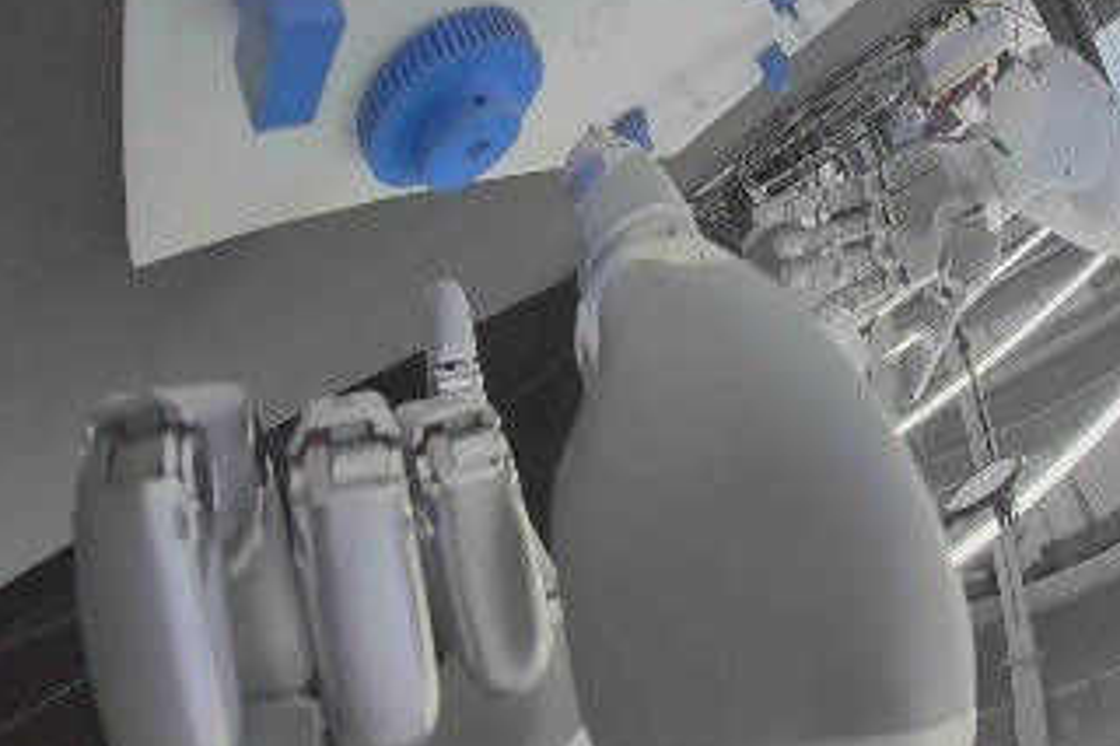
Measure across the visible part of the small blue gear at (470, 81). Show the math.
Physical span ≈ 5.7 cm
Endpoints: (376, 176), (527, 25)
Span in the image = sqrt((527 - 376)^2 + (176 - 25)^2) = 214 px
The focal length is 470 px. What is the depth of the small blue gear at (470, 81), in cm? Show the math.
Distance = focal length * physical span / span in the image = 470 * 5.7 / 214 = 12.5 cm
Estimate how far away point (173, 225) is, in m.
0.105
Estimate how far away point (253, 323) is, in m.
0.199
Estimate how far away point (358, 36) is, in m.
0.099
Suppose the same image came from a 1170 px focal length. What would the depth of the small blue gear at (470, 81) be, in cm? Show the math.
Distance = focal length * physical span / span in the image = 1170 * 5.7 / 214 = 31.2 cm
